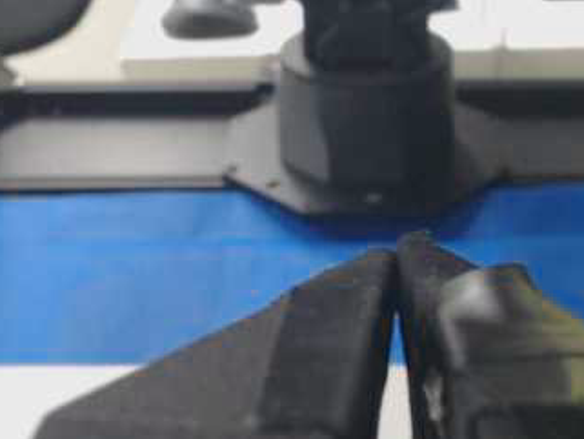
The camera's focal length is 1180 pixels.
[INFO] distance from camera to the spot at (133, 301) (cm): 69.4
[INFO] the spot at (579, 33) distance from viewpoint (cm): 131.5
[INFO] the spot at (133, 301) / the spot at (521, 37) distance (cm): 74.9
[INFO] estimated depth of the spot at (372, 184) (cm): 77.4
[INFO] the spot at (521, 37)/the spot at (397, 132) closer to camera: spot at (397, 132)
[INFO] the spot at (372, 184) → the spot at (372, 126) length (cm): 4.6
